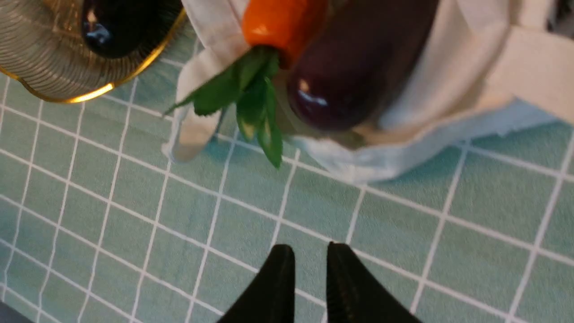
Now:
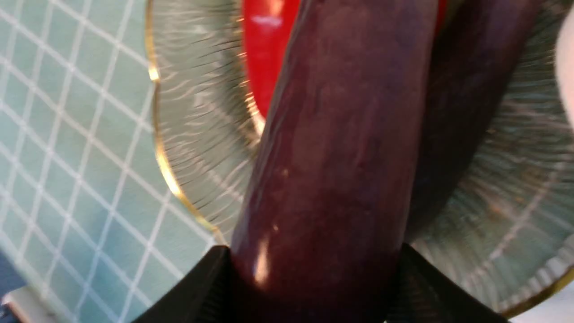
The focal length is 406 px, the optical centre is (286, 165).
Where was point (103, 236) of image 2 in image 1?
out of view
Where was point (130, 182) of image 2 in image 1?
out of view
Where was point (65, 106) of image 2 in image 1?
out of view
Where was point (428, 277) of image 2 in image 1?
on the gripper
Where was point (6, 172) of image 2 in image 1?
out of view
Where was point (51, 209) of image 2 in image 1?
out of view
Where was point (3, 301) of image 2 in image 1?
out of view
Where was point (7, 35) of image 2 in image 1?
out of view
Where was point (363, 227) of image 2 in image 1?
moved
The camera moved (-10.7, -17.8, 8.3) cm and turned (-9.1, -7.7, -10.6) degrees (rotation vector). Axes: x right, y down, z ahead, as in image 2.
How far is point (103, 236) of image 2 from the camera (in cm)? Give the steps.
Same point in image 1: out of view, so can't triangulate
Depth ~ 32.0 cm
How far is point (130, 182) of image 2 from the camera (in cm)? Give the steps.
Same point in image 1: out of view, so can't triangulate
Depth ~ 29.8 cm
